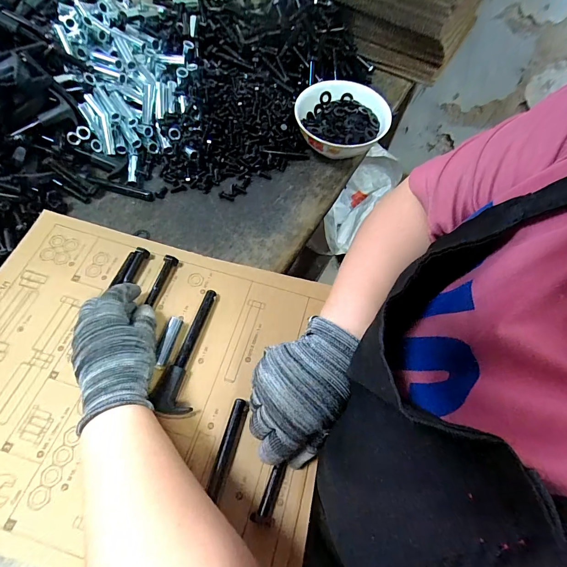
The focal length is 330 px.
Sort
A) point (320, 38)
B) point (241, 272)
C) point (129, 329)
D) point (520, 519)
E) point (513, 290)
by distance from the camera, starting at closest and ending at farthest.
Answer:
point (520, 519)
point (513, 290)
point (129, 329)
point (241, 272)
point (320, 38)

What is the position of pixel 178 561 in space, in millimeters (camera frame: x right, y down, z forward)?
(-55, 145, 173)

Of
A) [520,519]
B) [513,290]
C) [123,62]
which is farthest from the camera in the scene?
[123,62]

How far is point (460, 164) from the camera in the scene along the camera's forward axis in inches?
10.86

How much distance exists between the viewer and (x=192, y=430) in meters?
0.31

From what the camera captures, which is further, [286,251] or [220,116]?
[220,116]

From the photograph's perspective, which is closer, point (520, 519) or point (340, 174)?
point (520, 519)

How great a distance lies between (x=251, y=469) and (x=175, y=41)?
0.57 metres

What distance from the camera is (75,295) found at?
0.36 m

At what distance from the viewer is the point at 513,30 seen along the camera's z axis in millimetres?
786

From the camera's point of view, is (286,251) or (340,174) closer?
(286,251)

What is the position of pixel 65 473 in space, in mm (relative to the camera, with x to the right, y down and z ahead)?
(-187, 163, 284)

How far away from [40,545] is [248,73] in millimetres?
591

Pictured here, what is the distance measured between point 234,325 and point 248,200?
0.631ft

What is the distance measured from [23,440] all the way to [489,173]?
0.45 metres

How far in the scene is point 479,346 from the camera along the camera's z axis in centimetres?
18.8

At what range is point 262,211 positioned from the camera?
0.46 metres

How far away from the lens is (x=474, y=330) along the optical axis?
0.20 m

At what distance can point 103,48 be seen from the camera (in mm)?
476

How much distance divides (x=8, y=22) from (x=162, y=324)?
0.44 m

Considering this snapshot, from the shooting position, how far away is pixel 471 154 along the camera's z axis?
0.884 feet

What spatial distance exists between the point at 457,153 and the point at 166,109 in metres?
0.38

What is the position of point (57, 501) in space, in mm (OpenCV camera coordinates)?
(-187, 180, 273)
